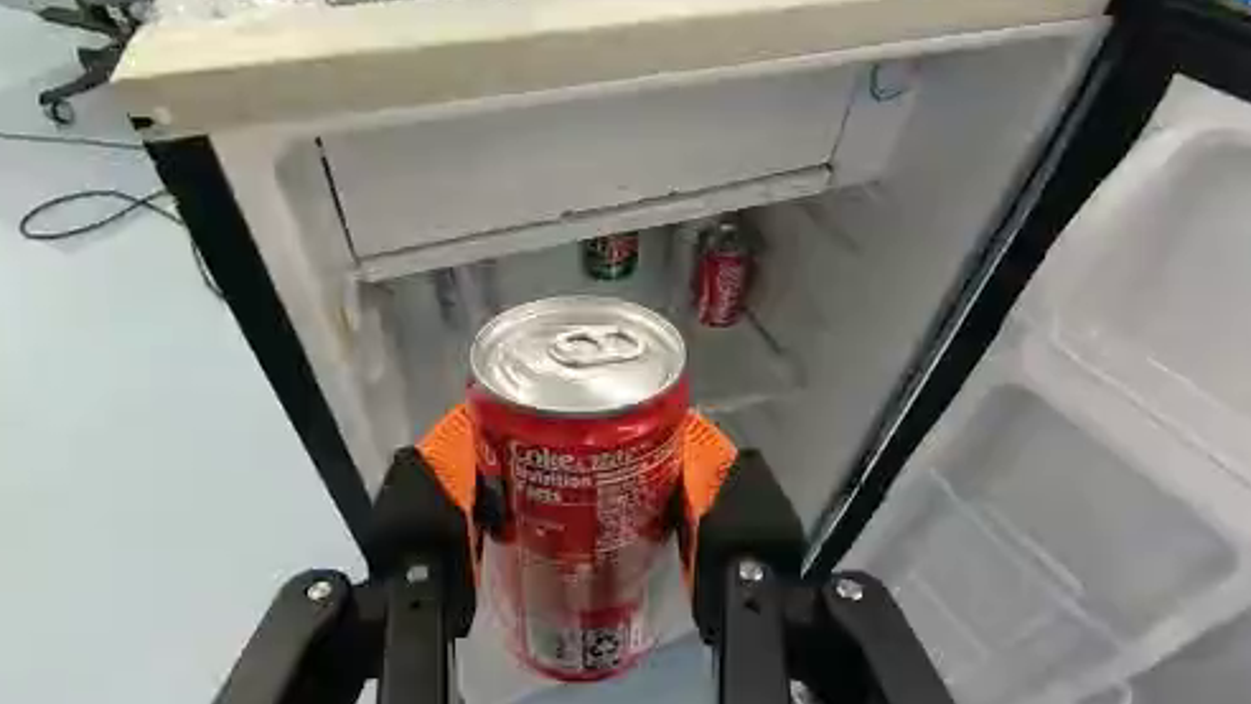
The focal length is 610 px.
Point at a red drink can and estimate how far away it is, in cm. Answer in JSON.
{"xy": [578, 484], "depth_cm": 15.1}
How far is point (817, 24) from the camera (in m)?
0.251
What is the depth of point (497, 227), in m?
0.360
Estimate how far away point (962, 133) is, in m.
0.383
